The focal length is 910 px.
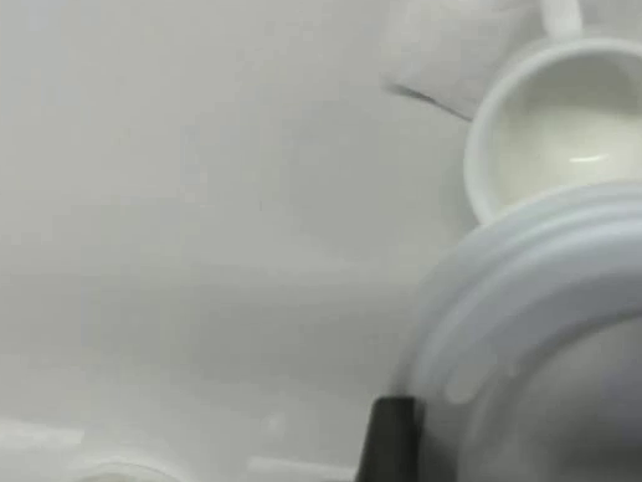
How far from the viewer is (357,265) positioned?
0.988 feet

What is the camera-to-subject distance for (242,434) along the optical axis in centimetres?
34.7

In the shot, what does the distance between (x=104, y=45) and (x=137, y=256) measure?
70 mm

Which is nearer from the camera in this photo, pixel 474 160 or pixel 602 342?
pixel 602 342

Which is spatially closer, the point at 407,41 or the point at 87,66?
the point at 407,41

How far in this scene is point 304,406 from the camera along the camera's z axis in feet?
1.101

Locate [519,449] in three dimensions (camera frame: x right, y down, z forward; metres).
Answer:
(0.033, 0.034, 0.145)

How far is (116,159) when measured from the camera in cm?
29.7

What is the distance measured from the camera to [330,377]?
1.073ft

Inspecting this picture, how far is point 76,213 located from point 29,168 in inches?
0.75

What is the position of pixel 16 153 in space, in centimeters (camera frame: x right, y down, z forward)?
(-9.2, -2.6, 30.2)

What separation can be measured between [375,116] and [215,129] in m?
0.049

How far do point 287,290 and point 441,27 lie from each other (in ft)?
0.339

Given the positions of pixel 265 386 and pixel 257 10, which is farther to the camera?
pixel 265 386

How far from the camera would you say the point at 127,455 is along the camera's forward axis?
361mm

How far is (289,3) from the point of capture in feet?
0.865

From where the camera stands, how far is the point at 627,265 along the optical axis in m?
0.132
